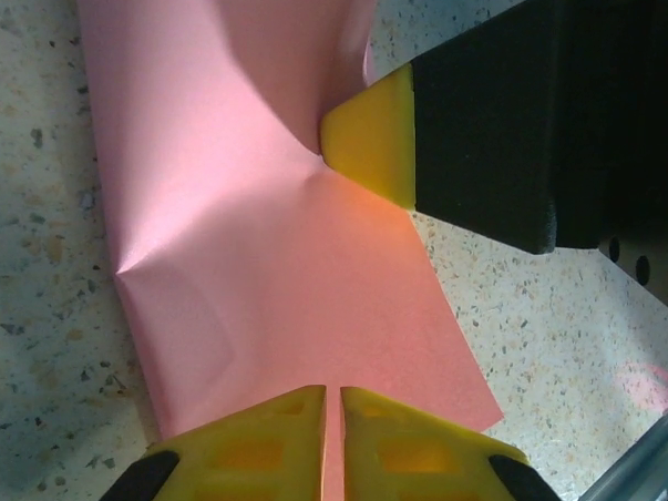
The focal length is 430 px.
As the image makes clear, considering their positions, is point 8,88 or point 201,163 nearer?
point 8,88

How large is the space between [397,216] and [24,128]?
109 millimetres

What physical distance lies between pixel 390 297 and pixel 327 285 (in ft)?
0.086

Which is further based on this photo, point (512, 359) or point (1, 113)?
point (512, 359)

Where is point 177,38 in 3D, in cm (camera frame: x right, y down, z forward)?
(-4.0, -5.5, 11.0)

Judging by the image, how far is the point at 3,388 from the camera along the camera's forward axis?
0.089 meters

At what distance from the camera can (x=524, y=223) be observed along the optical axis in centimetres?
10.1

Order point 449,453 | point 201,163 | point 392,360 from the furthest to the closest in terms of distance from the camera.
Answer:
point 392,360 → point 201,163 → point 449,453

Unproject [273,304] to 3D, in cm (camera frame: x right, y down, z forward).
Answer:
(-1.8, 1.5, 12.4)

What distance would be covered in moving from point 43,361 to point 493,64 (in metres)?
0.119

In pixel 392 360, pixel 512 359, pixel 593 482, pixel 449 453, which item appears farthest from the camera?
pixel 593 482

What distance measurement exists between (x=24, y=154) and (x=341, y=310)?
3.64 inches

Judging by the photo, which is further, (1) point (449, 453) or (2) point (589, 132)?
(2) point (589, 132)

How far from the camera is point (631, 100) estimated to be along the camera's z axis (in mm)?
95

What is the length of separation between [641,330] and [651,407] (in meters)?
0.049

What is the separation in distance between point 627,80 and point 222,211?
3.96 inches

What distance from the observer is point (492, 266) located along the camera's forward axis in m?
0.182

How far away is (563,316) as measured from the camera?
0.696 feet

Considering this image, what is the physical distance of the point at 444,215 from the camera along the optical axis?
10.8 centimetres

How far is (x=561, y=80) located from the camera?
0.307 ft

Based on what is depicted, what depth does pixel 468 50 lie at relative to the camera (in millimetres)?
96

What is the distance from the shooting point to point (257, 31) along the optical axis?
12.3 centimetres

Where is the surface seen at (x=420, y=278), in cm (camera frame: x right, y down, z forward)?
(3.1, 1.0, 15.8)
